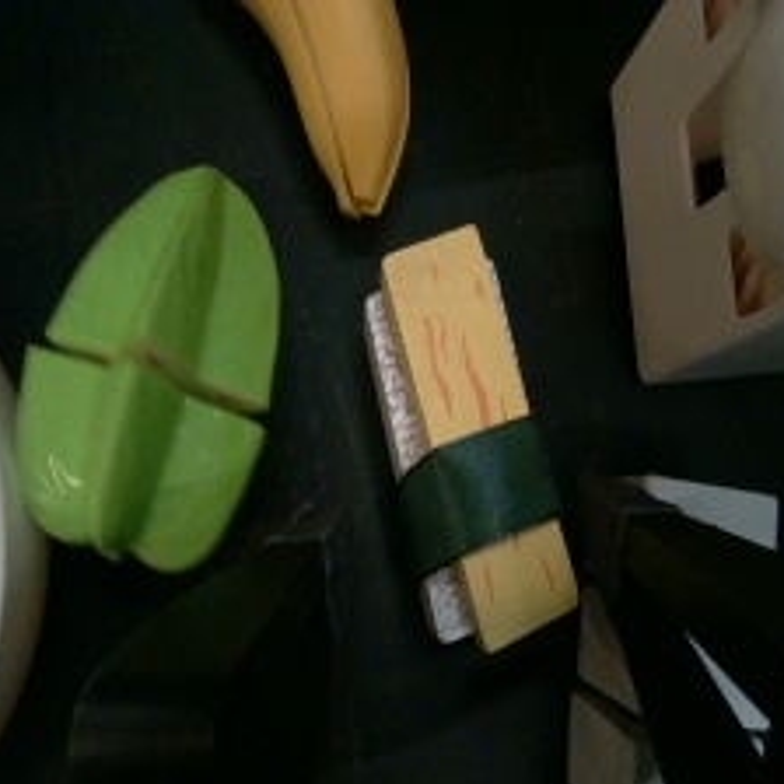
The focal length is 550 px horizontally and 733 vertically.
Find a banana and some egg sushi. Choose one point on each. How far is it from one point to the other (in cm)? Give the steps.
Banana: pixel (341, 106), depth ≈ 13.0 cm
Egg sushi: pixel (463, 439), depth ≈ 12.7 cm
Offset across the image ≈ 6.6 cm
Depth offset = 13.0 - 12.7 = 0.3 cm
Total distance = √(offset across the image² + depth offset²) = √(6.6² + 0.3²) = 6.6 cm
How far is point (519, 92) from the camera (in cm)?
17.1
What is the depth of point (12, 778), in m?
0.132
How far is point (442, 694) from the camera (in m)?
0.150
